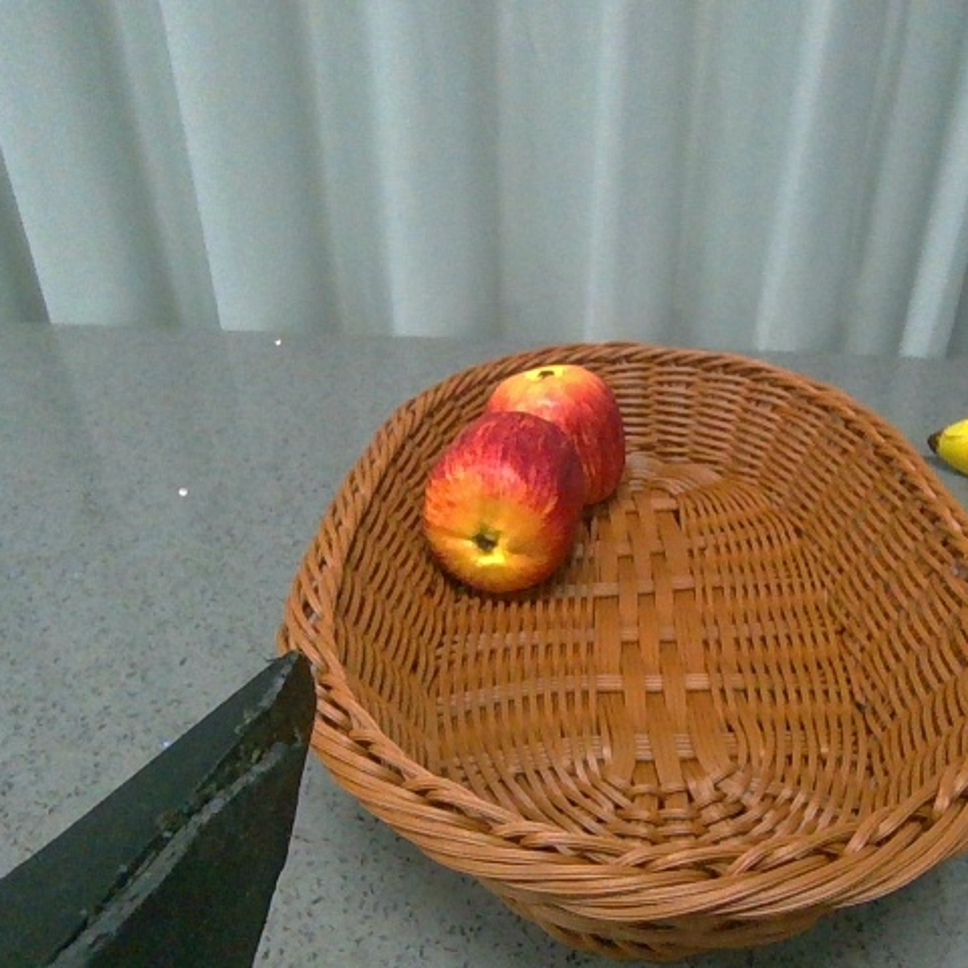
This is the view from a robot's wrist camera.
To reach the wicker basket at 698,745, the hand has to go right.
